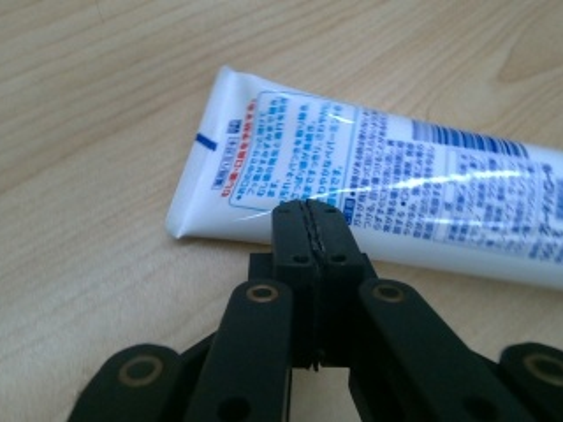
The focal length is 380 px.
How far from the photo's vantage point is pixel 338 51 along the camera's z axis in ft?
0.500

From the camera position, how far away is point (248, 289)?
0.073 metres

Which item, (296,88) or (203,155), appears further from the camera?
(296,88)

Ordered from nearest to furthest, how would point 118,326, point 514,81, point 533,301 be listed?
point 118,326
point 533,301
point 514,81

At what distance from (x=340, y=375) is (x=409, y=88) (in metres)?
0.109

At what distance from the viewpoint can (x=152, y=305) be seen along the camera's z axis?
11.2 centimetres

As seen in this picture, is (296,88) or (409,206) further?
(296,88)

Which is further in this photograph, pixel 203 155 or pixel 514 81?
pixel 514 81

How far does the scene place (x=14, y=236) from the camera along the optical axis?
0.113 meters

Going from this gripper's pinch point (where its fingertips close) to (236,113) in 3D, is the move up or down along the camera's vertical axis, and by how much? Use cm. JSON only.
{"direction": "up", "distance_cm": 4.0}

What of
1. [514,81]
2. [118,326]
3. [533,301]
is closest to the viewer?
[118,326]

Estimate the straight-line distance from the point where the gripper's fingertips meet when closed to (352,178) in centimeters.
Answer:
2.5

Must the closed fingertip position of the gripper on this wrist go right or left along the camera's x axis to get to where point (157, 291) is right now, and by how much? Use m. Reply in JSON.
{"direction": "left", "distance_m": 0.042}

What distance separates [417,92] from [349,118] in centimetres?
4.5

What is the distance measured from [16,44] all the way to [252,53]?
0.085 meters

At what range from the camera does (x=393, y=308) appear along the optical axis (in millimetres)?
68

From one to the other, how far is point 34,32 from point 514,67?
0.190 m

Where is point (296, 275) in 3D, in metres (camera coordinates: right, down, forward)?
(0.003, 0.013, 0.076)

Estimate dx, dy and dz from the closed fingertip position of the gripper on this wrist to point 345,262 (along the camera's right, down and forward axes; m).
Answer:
(0.008, 0.003, -0.037)

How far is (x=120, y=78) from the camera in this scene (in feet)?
0.441

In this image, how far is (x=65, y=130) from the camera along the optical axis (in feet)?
0.411

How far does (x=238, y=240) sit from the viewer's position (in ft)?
0.394

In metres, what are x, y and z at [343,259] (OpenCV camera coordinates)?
(0.013, 0.010, 0.080)

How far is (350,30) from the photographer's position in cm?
15.7

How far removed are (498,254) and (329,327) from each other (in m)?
0.069

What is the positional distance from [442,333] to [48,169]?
0.122 metres

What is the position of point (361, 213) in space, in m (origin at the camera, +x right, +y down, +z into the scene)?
(0.024, 0.001, 0.118)
